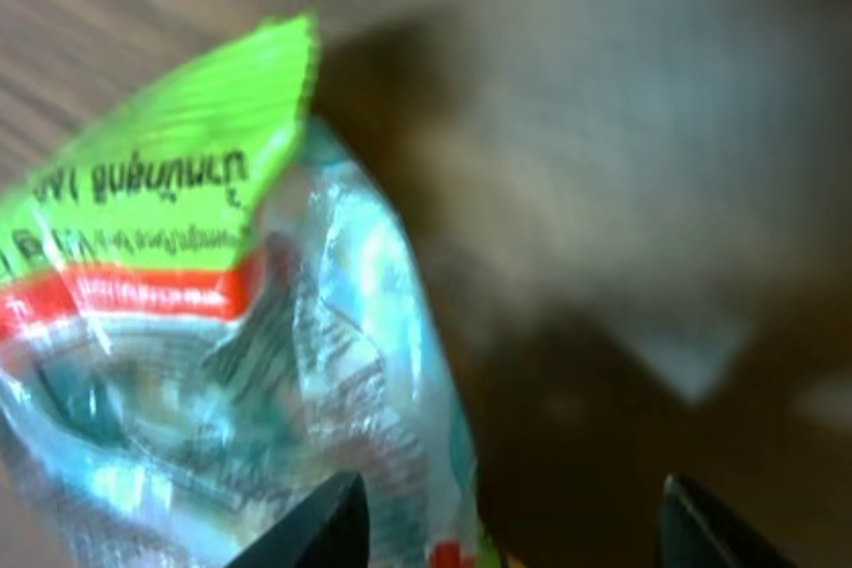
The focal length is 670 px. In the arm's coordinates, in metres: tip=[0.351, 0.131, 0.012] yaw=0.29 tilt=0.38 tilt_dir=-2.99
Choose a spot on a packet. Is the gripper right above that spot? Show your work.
Packet: at (209, 366)
Spot straight below the gripper: (552, 429)
Error right in the picture ≈ -0.044 m
Error up in the picture ≈ 0.018 m
Picture right, in the arm's axes = (cos(yaw), sin(yaw)) = (cos(0.29), sin(0.29)) = (0.958, 0.286)
Picture up, in the arm's axes = (-sin(yaw), cos(yaw)) = (-0.286, 0.958)
Move = error right × picture right + error up × picture up = -0.044 × (0.958, 0.286) + 0.018 × (-0.286, 0.958) = (-0.047, 0.005) m
Target = tip + move = (0.351, 0.131) + (-0.047, 0.005) = (0.304, 0.136) m
Length of the move = √((-0.047)² + 0.005²) = 0.047 m
Lined up (within 0.02 m)? 0.047 ≥ 0.02, so no
